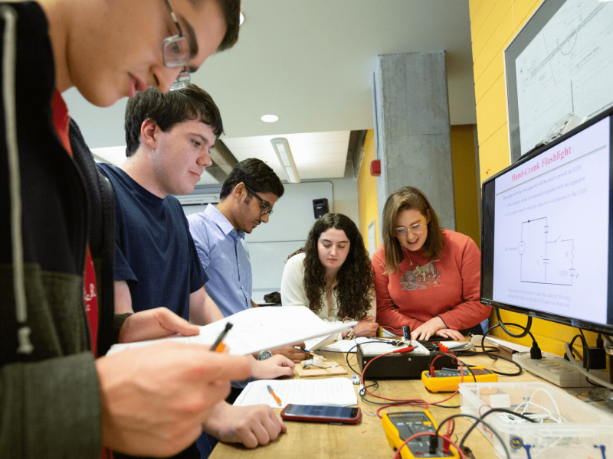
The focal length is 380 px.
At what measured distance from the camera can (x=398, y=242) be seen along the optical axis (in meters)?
2.18

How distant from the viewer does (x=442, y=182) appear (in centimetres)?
309

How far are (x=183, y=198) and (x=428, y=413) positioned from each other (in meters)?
8.15

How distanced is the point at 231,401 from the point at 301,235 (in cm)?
690

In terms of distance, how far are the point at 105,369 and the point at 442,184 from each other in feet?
10.0

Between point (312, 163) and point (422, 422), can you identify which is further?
point (312, 163)

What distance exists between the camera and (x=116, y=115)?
417cm

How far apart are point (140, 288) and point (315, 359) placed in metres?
0.61

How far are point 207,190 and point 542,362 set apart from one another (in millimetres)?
7877

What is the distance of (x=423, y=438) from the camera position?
0.62m

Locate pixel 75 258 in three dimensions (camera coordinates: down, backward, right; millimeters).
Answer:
(39, -515, -315)

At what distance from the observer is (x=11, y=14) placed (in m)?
0.38

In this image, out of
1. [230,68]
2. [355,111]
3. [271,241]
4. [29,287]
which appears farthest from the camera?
[271,241]

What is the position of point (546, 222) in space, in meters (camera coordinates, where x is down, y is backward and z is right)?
(-0.02, -0.92, 0.58)

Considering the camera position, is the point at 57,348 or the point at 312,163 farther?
the point at 312,163

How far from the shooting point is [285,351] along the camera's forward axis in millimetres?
1397

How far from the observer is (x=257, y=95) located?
3.87 m

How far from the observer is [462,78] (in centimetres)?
364

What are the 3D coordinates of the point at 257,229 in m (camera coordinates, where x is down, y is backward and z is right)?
(0.01, -8.23, -1.06)

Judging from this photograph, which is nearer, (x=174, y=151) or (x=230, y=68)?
(x=174, y=151)

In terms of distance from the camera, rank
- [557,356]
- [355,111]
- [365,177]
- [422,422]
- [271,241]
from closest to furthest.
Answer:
[422,422] → [557,356] → [355,111] → [365,177] → [271,241]

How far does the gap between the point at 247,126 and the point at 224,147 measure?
148 cm

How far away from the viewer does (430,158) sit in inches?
123
